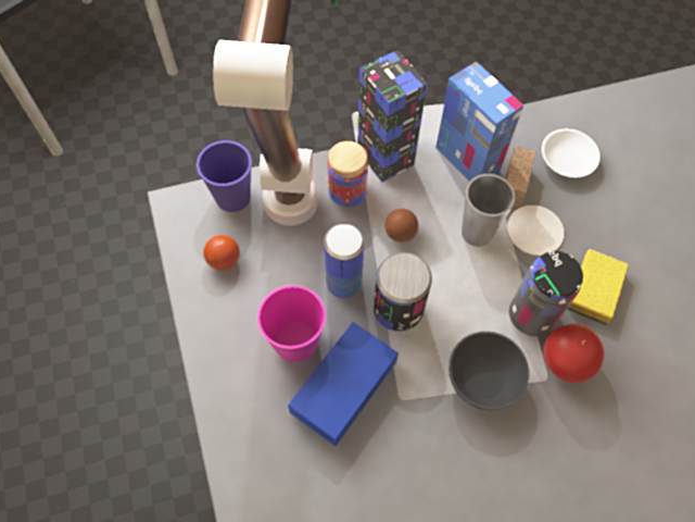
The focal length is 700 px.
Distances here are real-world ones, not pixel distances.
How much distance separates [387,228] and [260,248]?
19.3cm

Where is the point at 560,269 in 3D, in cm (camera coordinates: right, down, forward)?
(27.4, 1.0, 88.9)

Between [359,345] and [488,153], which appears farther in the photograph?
[488,153]

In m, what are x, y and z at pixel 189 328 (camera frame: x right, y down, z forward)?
(-0.222, 0.096, 1.005)

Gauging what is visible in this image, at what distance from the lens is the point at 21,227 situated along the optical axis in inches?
69.48

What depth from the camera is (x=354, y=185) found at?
3.403 ft

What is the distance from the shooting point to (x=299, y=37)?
205.4 centimetres

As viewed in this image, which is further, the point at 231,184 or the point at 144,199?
the point at 144,199

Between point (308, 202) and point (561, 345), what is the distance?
0.42 m

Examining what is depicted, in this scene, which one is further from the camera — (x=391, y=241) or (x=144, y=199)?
(x=144, y=199)

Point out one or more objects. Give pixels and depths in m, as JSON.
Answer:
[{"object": "box", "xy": [520, 172], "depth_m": 1.071}, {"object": "can", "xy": [402, 290], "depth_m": 0.912}, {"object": "cup", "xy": [489, 201], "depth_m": 1.041}]

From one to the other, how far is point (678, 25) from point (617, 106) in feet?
3.78

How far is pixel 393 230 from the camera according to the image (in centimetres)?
103.2

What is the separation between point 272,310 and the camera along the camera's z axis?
0.95 m

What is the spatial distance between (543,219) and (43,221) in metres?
1.26

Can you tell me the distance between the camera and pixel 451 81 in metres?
1.00

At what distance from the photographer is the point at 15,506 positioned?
4.839ft

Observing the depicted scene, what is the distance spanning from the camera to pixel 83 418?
155.6 cm
